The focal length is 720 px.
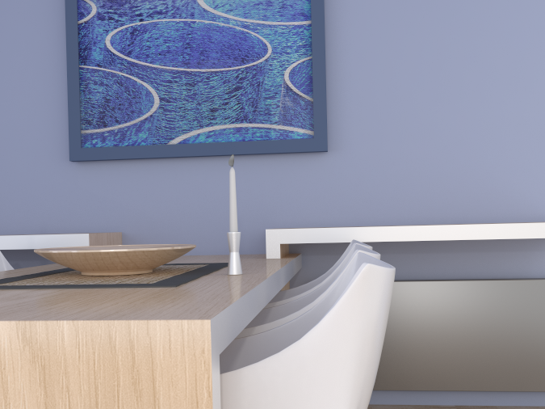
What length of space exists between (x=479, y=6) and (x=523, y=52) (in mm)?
292

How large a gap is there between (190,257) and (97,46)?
1.13m

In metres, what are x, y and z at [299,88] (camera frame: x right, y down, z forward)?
(0.12, -0.54, 3.37)

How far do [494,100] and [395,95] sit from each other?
45cm

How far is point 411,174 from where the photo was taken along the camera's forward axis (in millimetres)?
3374

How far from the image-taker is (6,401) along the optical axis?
112 cm

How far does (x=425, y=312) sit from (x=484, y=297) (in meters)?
0.27

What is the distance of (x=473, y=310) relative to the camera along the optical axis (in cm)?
325

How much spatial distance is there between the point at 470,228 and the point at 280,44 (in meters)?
1.23

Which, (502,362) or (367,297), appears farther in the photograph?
(502,362)

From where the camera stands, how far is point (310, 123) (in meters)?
3.36

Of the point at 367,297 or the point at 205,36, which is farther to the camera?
the point at 205,36

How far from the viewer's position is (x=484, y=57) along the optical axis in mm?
3354

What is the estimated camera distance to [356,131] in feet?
11.2

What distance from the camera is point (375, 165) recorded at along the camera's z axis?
3391 mm

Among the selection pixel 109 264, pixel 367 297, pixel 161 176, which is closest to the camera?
pixel 367 297

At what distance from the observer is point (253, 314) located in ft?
5.21

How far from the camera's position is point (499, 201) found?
3330 mm

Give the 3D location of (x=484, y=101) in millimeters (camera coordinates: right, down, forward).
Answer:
(971, -470, 3349)

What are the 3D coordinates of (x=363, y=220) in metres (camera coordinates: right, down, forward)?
(0.43, 0.07, 3.39)

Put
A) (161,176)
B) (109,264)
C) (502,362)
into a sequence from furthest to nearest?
(161,176)
(502,362)
(109,264)

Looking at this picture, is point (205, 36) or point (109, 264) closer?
point (109, 264)

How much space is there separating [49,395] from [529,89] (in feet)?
9.23
